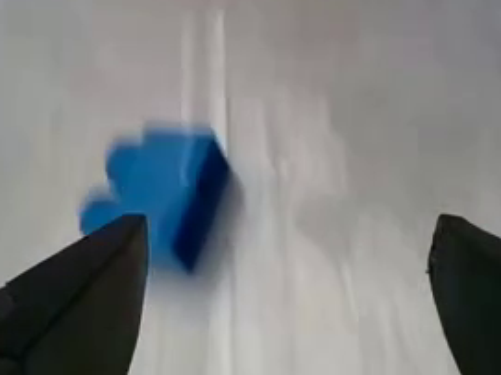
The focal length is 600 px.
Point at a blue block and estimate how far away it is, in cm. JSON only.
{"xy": [167, 169], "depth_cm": 27.4}
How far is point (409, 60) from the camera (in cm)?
30.7
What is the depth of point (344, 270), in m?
0.254
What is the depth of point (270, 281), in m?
0.261
